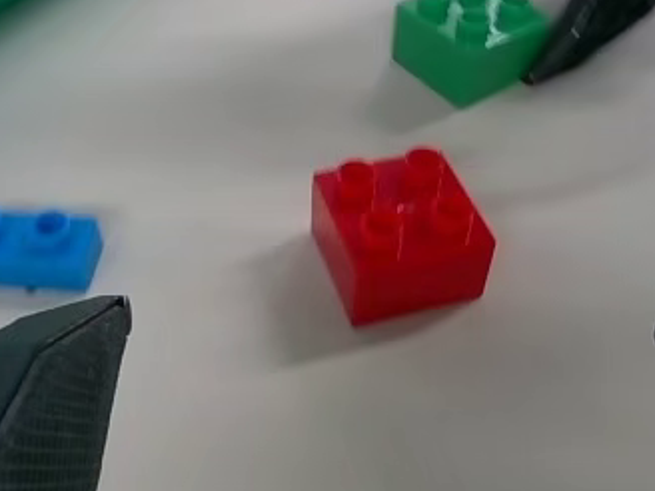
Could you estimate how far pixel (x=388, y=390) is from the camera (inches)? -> approximately 6.5 inches
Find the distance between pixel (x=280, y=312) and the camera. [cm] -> approximately 18.0 centimetres
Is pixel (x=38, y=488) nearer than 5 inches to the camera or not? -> yes
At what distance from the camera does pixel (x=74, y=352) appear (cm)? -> approximately 8.2 centimetres
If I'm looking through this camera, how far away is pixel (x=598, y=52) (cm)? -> approximately 24.5 centimetres
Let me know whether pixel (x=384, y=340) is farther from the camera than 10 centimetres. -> yes
